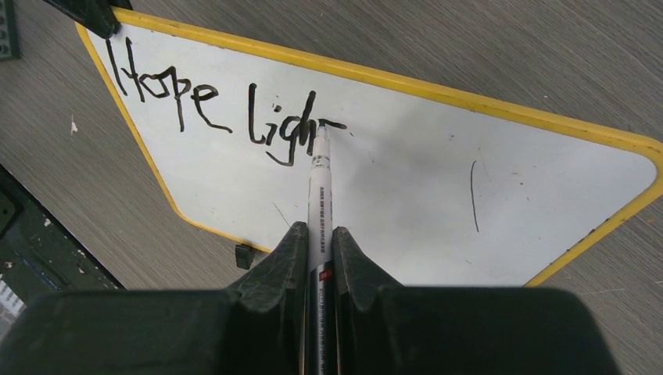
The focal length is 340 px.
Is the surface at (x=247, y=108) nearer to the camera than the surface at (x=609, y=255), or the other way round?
the surface at (x=247, y=108)
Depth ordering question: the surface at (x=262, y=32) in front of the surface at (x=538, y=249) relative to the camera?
no
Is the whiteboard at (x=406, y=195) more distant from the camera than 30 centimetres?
no
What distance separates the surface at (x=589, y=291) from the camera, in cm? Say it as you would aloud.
thirty centimetres
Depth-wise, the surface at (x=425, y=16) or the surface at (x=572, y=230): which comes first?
the surface at (x=572, y=230)
